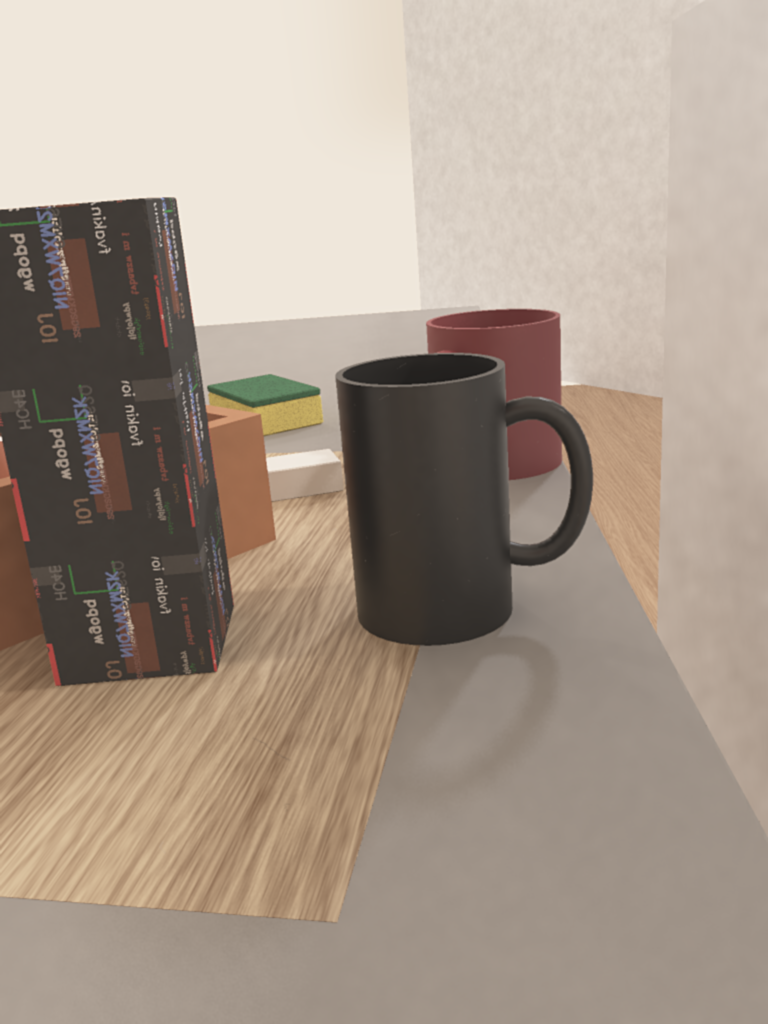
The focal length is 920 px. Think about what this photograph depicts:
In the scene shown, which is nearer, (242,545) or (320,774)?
(320,774)

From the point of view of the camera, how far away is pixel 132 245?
333 mm

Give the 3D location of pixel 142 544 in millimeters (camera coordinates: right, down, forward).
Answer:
(-97, 13, 371)

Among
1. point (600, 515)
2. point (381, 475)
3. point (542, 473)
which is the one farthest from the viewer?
point (600, 515)

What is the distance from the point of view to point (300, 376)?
3.334ft

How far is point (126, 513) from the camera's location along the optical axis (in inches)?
14.42

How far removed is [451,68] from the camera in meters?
5.23

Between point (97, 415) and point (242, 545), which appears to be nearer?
point (97, 415)

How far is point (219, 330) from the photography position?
1428 mm

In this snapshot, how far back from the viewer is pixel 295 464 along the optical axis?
60.8 centimetres

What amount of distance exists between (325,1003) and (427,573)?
7.47 inches

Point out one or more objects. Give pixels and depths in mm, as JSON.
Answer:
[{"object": "mug", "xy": [442, 493], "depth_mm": 377}, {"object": "sponge", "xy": [271, 401], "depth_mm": 767}]

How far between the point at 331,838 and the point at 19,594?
21.9 centimetres

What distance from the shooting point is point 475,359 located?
416 millimetres

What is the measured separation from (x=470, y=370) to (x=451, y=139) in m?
5.40

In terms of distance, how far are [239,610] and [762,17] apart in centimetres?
94.2

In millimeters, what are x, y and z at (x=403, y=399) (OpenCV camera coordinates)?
(8, -44, 365)

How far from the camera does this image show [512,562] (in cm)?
41.7
